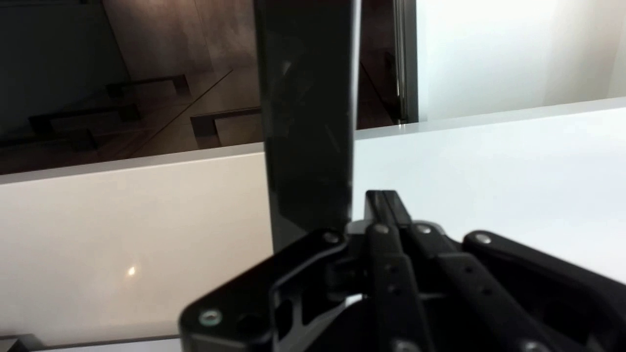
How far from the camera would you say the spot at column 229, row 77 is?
41.7 in
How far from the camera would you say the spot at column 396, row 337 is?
2.8 in
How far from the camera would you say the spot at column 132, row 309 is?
22.6 in
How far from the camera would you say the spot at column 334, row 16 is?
4.9 in
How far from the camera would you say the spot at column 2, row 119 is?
28.7 in
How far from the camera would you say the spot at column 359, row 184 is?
18.5 in
